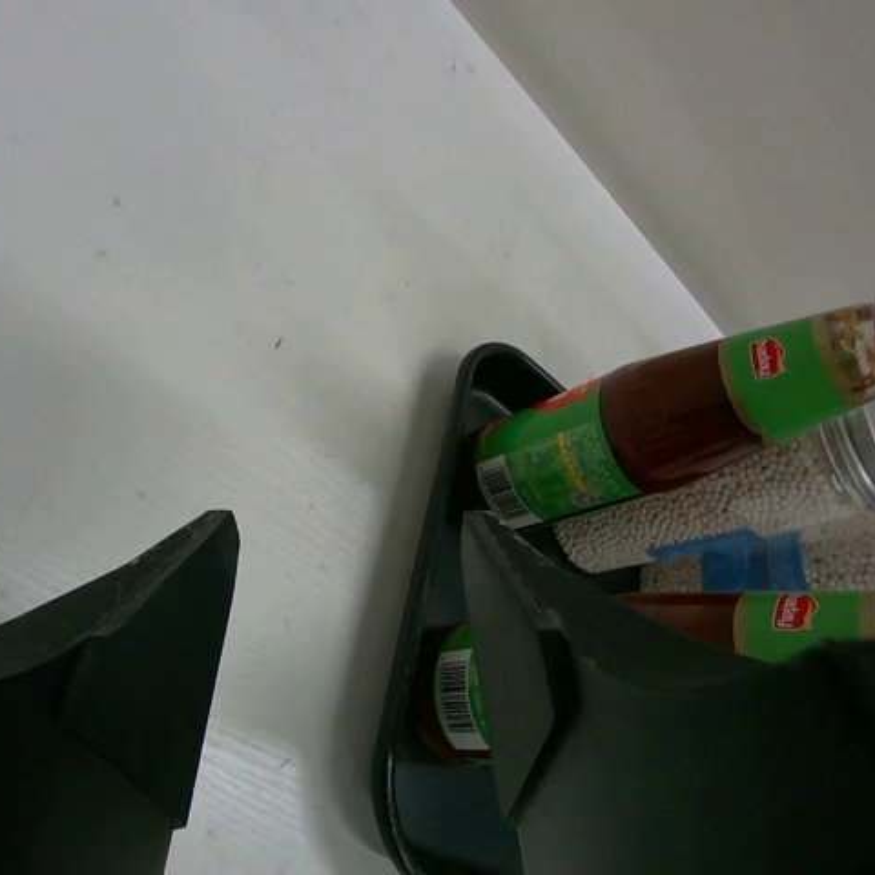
The side of the gripper that the sauce bottle near (671, 418) is on is the right.
The straight-line distance between the gripper tips and the jar near (854, 465) is 22.2 cm.
Projected onto the approach axis, the distance from the fingertips to the sauce bottle near (671, 418) comes to 8.7 cm.
